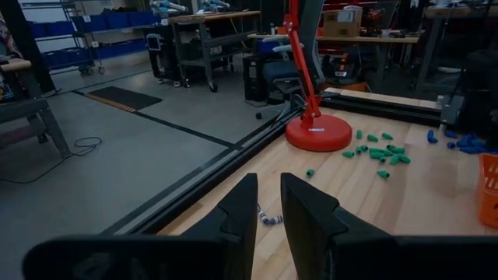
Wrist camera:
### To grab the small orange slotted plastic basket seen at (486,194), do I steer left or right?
Right for the small orange slotted plastic basket seen at (486,194).

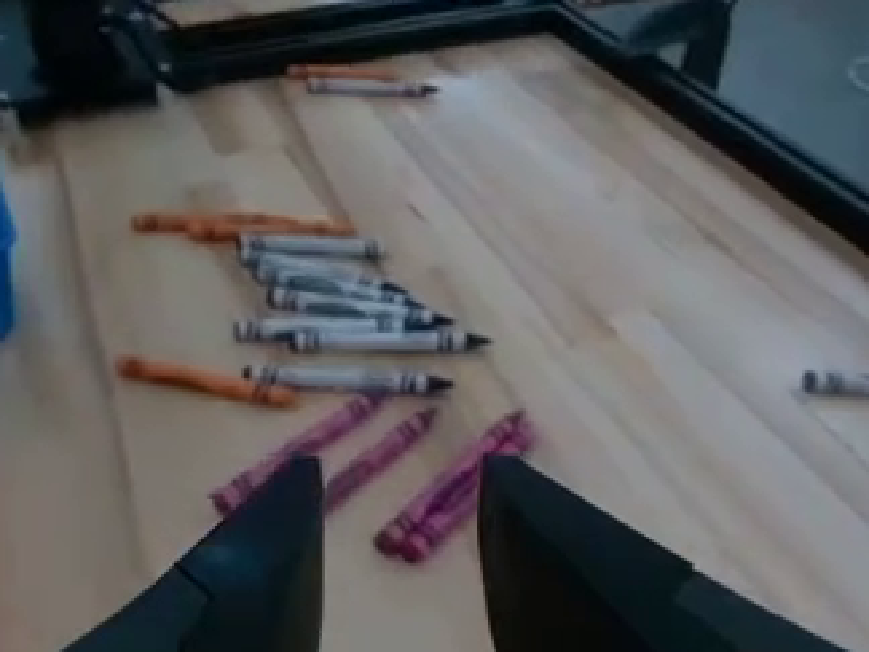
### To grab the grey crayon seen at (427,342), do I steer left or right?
Right for the grey crayon seen at (427,342).

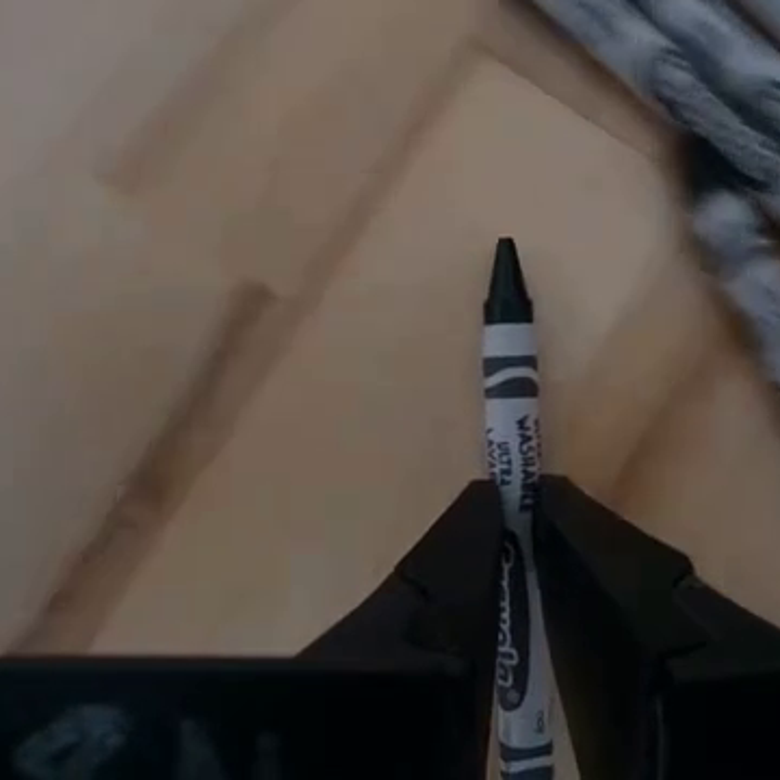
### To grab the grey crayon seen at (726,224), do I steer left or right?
Right for the grey crayon seen at (726,224).

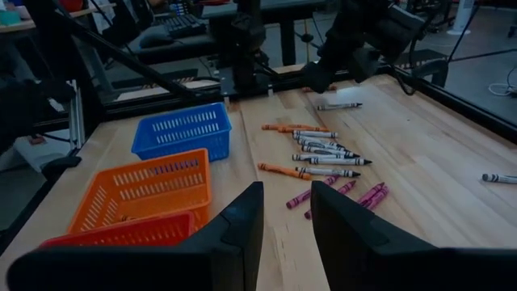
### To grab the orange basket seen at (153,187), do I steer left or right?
Left for the orange basket seen at (153,187).

